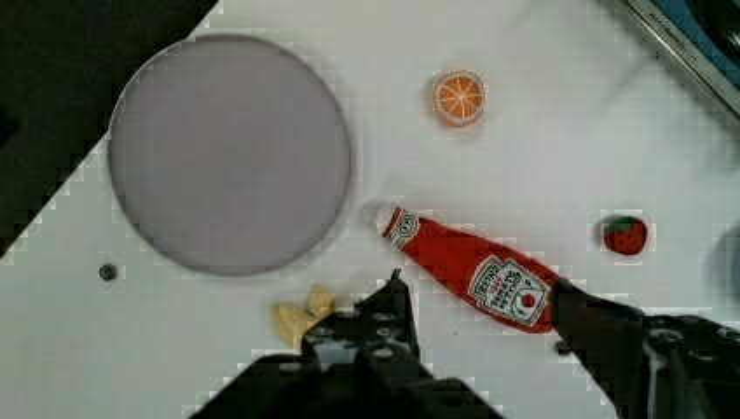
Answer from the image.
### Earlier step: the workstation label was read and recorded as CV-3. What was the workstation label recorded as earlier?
The workstation label was recorded as CV-3.

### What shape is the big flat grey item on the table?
Round, like a disc

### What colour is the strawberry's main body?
Red

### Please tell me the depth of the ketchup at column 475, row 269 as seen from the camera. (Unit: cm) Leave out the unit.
51.9

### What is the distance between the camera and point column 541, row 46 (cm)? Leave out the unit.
55.5

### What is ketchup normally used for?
Adding flavour to food

